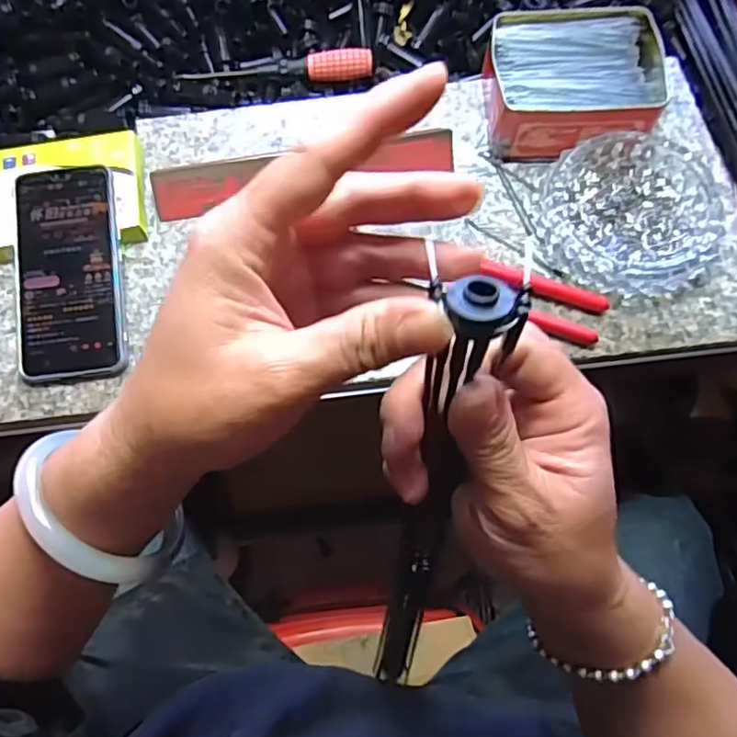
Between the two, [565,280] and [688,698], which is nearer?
[688,698]

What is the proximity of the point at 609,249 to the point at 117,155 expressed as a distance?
0.38 meters

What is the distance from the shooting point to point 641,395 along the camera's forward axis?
1.18 m

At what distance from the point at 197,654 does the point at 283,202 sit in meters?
0.43

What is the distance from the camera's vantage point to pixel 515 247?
473 mm

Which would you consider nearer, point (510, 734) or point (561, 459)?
point (561, 459)

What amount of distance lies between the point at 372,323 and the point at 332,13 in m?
0.50

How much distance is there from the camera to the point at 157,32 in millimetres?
546

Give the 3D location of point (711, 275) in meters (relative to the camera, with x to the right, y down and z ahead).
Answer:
(0.245, -0.066, 0.470)

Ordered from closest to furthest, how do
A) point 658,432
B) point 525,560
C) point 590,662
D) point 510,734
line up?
point 525,560 < point 590,662 < point 510,734 < point 658,432

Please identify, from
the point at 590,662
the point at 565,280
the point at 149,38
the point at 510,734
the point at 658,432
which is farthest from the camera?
the point at 658,432

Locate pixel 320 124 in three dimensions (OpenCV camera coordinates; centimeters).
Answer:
(-4.3, -20.7, 53.0)

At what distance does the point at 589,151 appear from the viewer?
48.2cm

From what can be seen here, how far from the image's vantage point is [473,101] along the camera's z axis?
530 mm

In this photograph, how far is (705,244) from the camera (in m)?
0.45

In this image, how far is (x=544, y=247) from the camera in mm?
468

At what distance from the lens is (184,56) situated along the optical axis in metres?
0.55

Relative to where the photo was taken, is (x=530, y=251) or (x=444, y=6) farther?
(x=444, y=6)

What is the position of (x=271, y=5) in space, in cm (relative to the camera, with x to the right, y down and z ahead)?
(-8.7, -31.6, 54.4)

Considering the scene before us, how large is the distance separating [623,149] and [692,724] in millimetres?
388

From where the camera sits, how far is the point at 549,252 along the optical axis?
0.47 m

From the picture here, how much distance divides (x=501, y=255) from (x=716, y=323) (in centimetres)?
15.5

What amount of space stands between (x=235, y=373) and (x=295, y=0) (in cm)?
50.1
